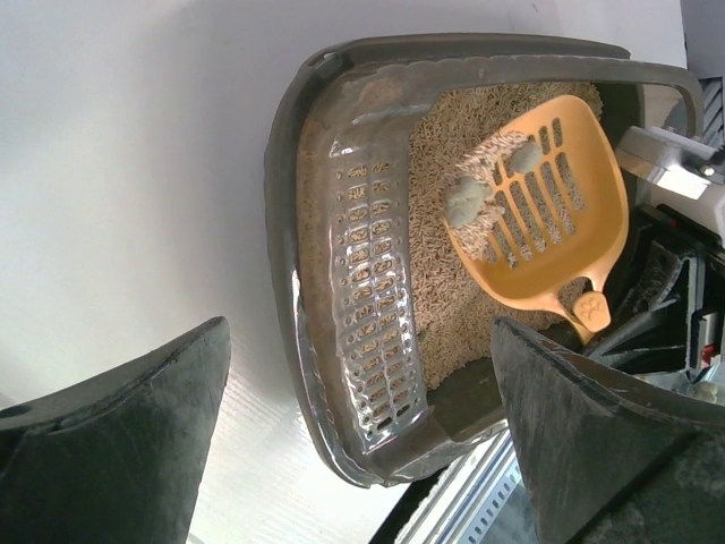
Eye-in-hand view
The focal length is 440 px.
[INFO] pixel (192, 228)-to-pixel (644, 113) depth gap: 14 centimeters
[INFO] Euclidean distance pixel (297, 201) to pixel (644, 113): 35 centimeters
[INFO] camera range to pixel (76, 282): 21 centimeters
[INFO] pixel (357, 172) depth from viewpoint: 20 centimeters
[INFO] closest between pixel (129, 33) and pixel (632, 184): pixel (129, 33)
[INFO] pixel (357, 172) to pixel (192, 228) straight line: 10 centimeters
